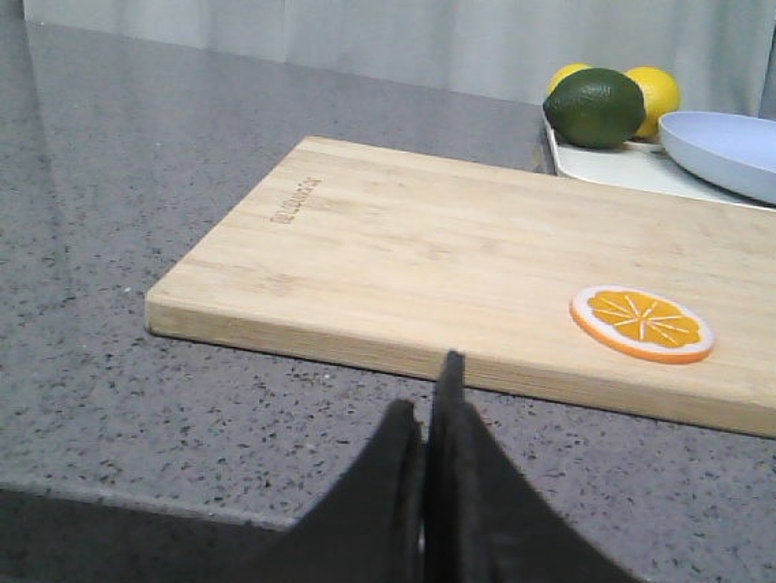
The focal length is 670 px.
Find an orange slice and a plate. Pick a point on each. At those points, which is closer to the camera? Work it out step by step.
Orange slice: at (641, 324), depth ≈ 27.7 cm
Plate: at (756, 169), depth ≈ 48.5 cm
Comparison: 27.7 < 48.5
Closer to the camera: orange slice
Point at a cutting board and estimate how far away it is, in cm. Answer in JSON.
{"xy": [371, 258], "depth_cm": 30.6}
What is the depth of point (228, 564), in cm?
19.1
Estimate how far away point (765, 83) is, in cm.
73.0
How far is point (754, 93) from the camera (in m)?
0.726
